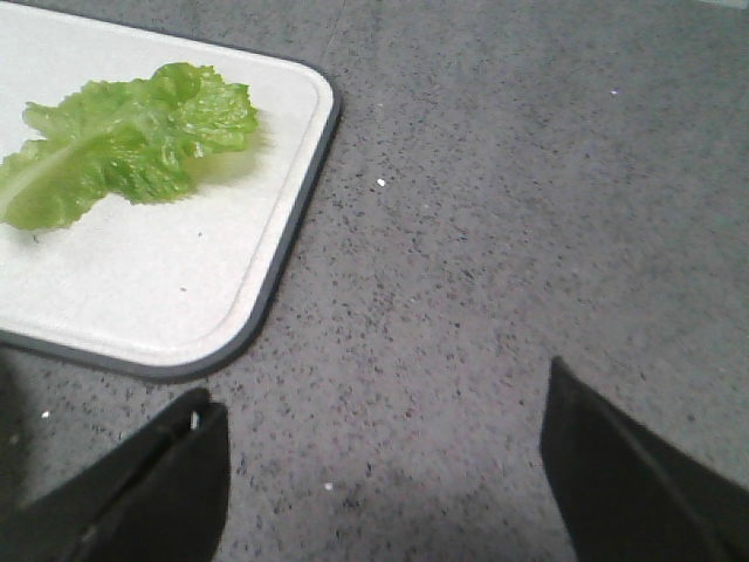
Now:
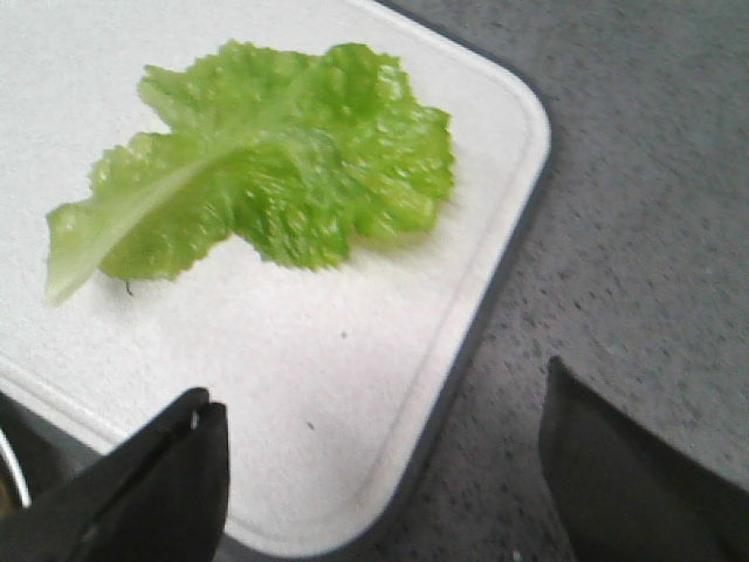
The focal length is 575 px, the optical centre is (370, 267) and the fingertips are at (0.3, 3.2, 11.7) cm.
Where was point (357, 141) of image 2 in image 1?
[185, 113]
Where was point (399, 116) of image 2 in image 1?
[213, 92]
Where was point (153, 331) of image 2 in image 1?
[58, 260]
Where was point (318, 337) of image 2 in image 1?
[181, 239]
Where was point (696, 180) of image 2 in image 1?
[446, 103]
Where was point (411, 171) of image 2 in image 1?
[226, 123]
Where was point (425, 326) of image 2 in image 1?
[259, 218]
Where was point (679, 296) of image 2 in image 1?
[443, 170]
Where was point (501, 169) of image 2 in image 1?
[301, 120]
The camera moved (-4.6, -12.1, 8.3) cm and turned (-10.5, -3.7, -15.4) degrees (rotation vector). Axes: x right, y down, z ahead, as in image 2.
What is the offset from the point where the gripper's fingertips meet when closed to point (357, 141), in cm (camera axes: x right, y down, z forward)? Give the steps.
Same point in image 1: (185, 113)
Lens distortion: small
Corrected for the turn = (185, 113) rotated by (10.5, 3.7, 15.4) degrees = (277, -45)
Shift in y = -45 - 141 = -186 px
Pixels from centre = -45 - 267 = -312 px
Depth = (focal length * move down - pixels from centre * move ahead) / shift = (575 * (-12.1) - (-312) * 8.3) / (-186) = (-6957.5 - (-2589.6)) / (-186) = -4367.9 / (-186) = 23.5 cm
Right of the camera = (x - centre x) * depth / focal length = (357 - 370) * 23.5 / 575 = -0.5 cm
Down from the camera = (y - centre y) * depth / focal length = (141 - 267) * 23.5 / 575 = -5.1 cm
Offset = (right, down, depth) - fingertips = (-0.5, -5.1, 23.5) - (0.3, 3.2, 11.7) = (-0.8, -8.3, 11.8) cm
Between the fingers? no
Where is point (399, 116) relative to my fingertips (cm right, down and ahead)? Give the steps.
Same point in image 1: (213, 92)
Lens distortion: small
Corrected for the turn = (213, 92) rotated by (10.5, 3.7, 15.4) degrees = (311, -61)
Shift in y = -61 - 116 = -177 px
Pixels from centre = -61 - 267 = -328 px
Depth = (focal length * move down - pixels from centre * move ahead) / shift = (575 * (-12.1) - (-328) * 8.3) / (-177) = (-6957.5 - (-2722.4)) / (-177) = -4235.1 / (-177) = 23.9 cm
Right of the camera = (x - centre x) * depth / focal length = (399 - 370) * 23.9 / 575 = 1.2 cm
Down from the camera = (y - centre y) * depth / focal length = (116 - 267) * 23.9 / 575 = -6.3 cm
Offset = (right, down, depth) - fingertips = (1.2, -6.3, 23.9) - (0.3, 3.2, 11.7) = (0.9, -9.5, 12.2) cm
Between the fingers? no
